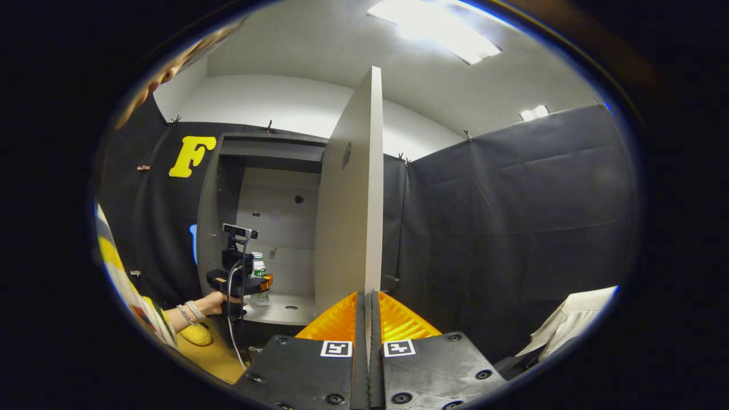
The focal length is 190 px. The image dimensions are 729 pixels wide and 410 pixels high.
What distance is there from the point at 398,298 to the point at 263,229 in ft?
3.075

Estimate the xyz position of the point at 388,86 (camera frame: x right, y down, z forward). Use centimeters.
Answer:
(23.6, -145.9, 148.6)

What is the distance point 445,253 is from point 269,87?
1.900 meters

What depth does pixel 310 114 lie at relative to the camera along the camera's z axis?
1165 mm

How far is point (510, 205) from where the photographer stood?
68.9 cm

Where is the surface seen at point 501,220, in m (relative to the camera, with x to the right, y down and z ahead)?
(0.668, 0.062, 0.716)

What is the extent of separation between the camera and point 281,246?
637 mm

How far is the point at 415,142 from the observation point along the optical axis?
158.6 centimetres

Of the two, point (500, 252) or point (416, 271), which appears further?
point (416, 271)

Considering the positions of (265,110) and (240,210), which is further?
(265,110)

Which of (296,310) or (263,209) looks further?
(263,209)

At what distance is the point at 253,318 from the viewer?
1.202 feet

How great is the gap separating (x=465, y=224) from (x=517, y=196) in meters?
0.337

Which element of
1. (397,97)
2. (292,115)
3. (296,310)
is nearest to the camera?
(296,310)

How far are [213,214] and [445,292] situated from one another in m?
1.124

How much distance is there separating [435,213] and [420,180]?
11.36 inches

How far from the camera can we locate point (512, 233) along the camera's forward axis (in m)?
0.657

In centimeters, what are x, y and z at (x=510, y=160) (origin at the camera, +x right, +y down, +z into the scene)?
(76.6, -29.2, 70.8)

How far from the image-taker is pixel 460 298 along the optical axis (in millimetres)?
775

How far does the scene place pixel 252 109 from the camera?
37.27 inches

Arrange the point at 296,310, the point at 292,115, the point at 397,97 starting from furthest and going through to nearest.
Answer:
the point at 397,97, the point at 292,115, the point at 296,310

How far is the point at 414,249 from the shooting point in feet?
3.557

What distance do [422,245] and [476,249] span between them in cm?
34.3
